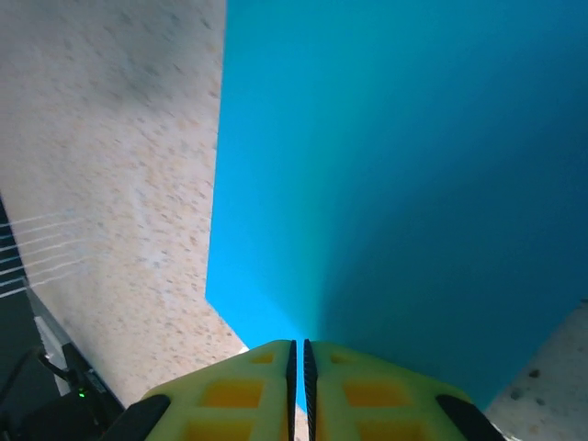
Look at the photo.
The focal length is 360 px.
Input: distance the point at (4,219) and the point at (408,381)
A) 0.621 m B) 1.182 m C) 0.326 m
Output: A
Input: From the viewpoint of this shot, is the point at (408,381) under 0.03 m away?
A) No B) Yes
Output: A
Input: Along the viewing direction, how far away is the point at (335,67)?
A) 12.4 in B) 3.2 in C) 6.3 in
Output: B
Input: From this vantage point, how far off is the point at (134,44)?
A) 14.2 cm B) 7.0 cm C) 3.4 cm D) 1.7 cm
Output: A
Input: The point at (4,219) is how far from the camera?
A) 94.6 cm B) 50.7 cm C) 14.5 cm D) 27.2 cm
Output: B
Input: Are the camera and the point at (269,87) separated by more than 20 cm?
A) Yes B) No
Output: B
